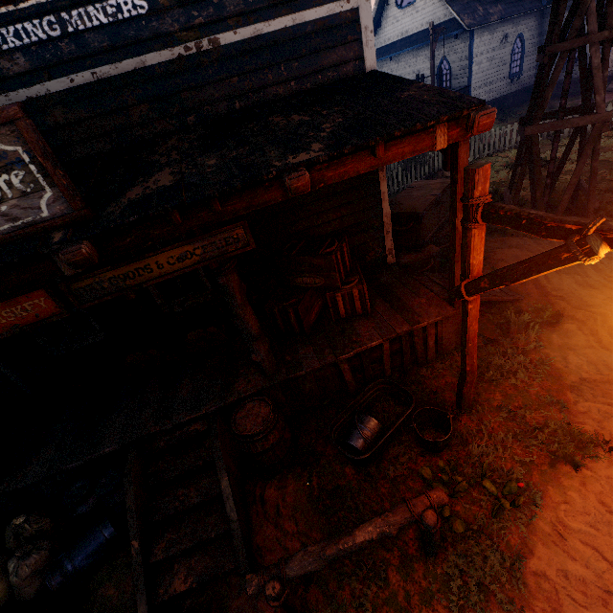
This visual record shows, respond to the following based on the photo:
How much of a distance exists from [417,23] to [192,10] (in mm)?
23920

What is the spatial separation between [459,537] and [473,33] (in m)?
24.5

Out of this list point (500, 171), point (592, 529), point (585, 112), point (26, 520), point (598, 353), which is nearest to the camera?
point (592, 529)

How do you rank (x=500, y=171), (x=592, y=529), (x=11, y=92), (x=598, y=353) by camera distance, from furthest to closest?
(x=500, y=171)
(x=598, y=353)
(x=11, y=92)
(x=592, y=529)

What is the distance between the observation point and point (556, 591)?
2.83 metres

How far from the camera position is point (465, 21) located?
16.9m

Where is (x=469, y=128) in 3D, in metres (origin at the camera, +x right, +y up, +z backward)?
(1.63, 1.77, -3.06)

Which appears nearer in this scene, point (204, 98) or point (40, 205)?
point (40, 205)

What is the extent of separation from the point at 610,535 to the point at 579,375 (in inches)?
83.7

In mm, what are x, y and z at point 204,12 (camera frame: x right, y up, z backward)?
(-1254, 3609, -3768)

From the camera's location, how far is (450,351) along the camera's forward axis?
5297mm

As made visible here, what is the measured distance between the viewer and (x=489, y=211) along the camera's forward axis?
2.66m

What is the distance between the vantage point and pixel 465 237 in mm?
2998

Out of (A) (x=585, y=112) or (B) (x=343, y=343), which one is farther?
(A) (x=585, y=112)

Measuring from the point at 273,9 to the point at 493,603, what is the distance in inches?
277

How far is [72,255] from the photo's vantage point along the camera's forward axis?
2.55 meters

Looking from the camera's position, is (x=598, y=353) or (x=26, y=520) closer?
(x=26, y=520)

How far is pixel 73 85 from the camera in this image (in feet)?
12.3

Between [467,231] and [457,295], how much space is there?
2.30ft

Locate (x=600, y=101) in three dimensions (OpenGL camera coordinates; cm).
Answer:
(596, 417, -622)

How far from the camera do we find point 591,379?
4.39m

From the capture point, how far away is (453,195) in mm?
3938

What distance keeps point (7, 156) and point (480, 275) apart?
4346mm
